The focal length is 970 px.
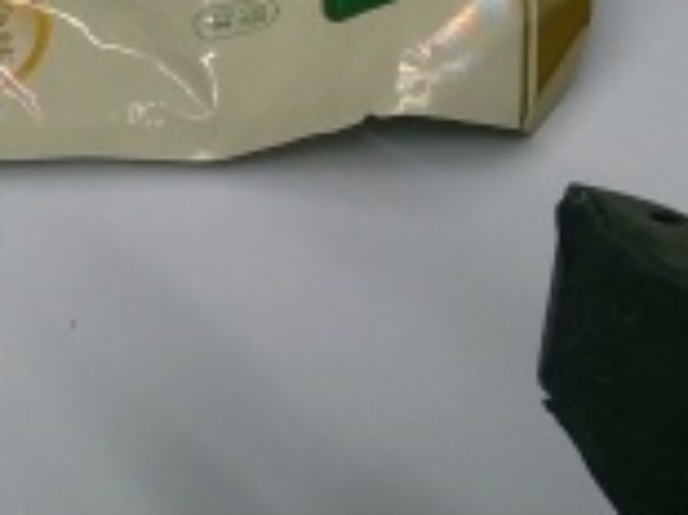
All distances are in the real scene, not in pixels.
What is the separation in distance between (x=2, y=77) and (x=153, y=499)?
88mm

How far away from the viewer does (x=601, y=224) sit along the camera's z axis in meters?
0.096

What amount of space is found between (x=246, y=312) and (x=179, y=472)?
28 millimetres

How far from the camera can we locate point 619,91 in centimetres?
18.0

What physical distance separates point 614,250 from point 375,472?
6.4 centimetres

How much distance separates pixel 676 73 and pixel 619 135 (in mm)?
18

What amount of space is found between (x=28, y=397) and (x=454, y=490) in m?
0.068

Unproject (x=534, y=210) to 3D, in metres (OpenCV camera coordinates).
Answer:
(0.031, -0.008, 0.168)

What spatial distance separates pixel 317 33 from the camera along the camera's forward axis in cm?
18.2

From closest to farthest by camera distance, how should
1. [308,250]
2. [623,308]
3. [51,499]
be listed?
1. [623,308]
2. [51,499]
3. [308,250]

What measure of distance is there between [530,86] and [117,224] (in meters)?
0.076

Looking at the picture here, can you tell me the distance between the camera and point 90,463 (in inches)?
5.85

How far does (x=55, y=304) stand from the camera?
0.164 m

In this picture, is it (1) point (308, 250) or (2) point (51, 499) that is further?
(1) point (308, 250)

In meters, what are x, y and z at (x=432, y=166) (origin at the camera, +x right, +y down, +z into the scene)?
(0.015, -0.016, 0.174)

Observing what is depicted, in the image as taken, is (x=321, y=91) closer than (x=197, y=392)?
No

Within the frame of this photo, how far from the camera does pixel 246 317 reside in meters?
0.161

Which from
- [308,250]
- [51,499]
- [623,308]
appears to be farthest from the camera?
[308,250]

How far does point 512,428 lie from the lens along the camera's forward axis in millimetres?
148

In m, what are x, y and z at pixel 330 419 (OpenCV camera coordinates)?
(-0.003, 0.024, 0.150)

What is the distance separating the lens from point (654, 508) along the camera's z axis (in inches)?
3.52

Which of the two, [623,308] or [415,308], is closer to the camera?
[623,308]

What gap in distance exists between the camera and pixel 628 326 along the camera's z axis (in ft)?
0.302
